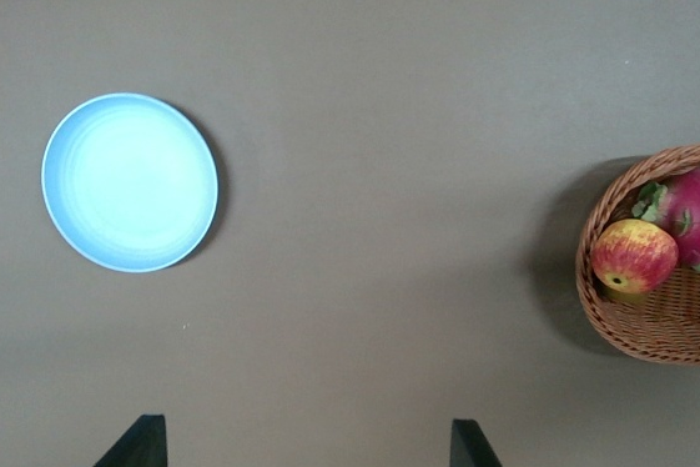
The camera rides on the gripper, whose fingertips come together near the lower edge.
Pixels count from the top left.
1. Where does the apple located at [633, 255] sit, left or right, with respect to the gripper?
Right
2. Give the along-axis distance from the fingertip plane to the apple located at [633, 255].
304 mm
